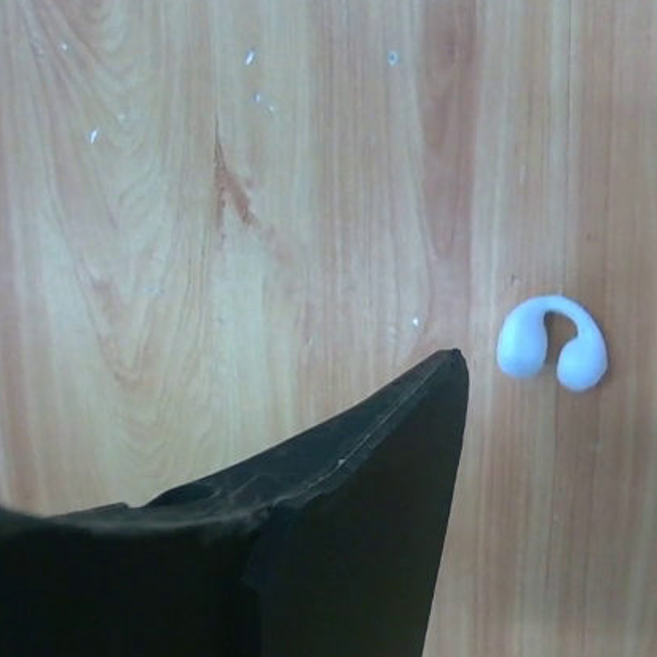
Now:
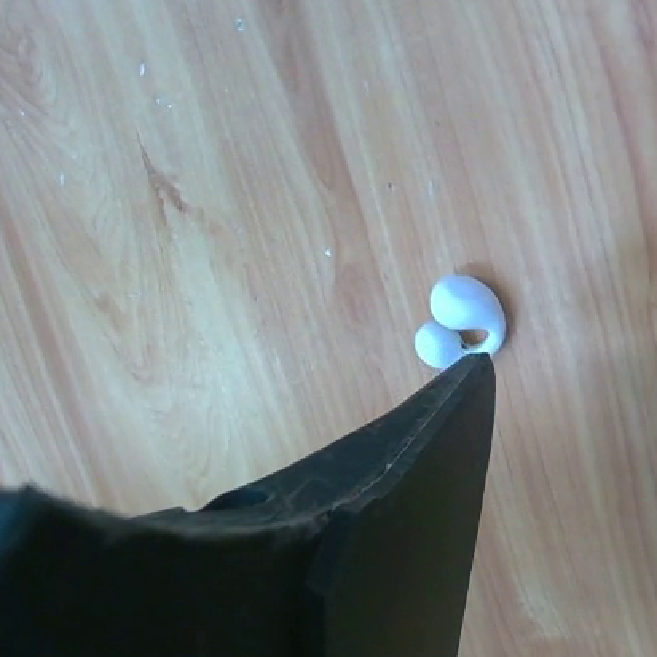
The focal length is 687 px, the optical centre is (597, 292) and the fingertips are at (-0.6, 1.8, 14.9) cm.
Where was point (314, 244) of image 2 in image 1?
[402, 308]
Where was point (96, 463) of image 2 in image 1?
[24, 454]
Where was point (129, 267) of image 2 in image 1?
[154, 258]
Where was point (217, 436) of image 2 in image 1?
[206, 465]
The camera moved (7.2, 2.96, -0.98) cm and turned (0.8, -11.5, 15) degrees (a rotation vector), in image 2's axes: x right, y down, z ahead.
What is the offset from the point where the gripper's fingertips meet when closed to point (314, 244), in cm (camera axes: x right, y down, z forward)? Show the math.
Same point in image 1: (402, 308)
Lens distortion: small
Without the rotation = (402, 308) rotated by (-0.8, 11.5, -15) degrees = (555, 347)
Disparity in x = 555 - 314 = 241 px
Pixels from centre = 555 - 597 = -42 px
Depth = (focal length * move right - pixels from centre * move ahead) / disparity = (687 * 7.2 - (-42) * (-0.98)) / 241 = (4946.4 - 41.16) / 241 = 4905.24 / 241 = 20.4 cm
Right of the camera = (x - centre x) * depth / focal length = (314 - 597) * 20.4 / 687 = -8.4 cm
Down from the camera = (y - centre y) * depth / focal length = (244 - 292) * 20.4 / 687 = -1.4 cm
From the fingertips = (right, down, depth) - fingertips = (-8.4, -1.4, 20.4) - (-0.6, 1.8, 14.9) = (-7.8, -3.2, 5.5) cm
Is that point where the fingertips would close? no
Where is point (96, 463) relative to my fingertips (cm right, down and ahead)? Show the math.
Same point in image 1: (24, 454)
Lens distortion: small
Without the rotation = (24, 454) rotated by (-0.8, 11.5, -15) degrees = (276, 553)
Disparity in x = 276 - 96 = 180 px
Pixels from centre = 276 - 597 = -321 px
Depth = (focal length * move right - pixels from centre * move ahead) / disparity = (687 * 7.2 - (-321) * (-0.98)) / 180 = (4946.4 - 314.58) / 180 = 4631.82 / 180 = 25.7 cm
Right of the camera ≈ -19.0 cm
Down from the camera ≈ 6.5 cm
From the fingertips = (right, down, depth) - fingertips = (-19.0, 6.5, 25.7) - (-0.6, 1.8, 14.9) = (-18.4, 4.7, 10.8) cm
Is that point where the fingertips would close? no
